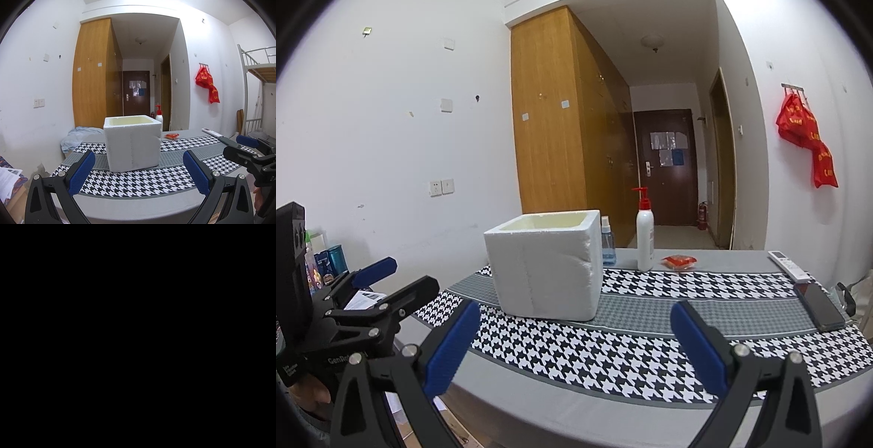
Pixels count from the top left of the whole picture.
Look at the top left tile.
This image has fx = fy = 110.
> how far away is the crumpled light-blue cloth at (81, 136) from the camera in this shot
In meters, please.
approximately 1.286 m
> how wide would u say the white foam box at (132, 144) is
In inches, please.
approximately 6.9 in
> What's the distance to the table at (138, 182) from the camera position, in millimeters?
approximately 279 mm
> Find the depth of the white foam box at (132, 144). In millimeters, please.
approximately 315 mm
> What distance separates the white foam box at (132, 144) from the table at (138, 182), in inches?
approximately 4.8 in
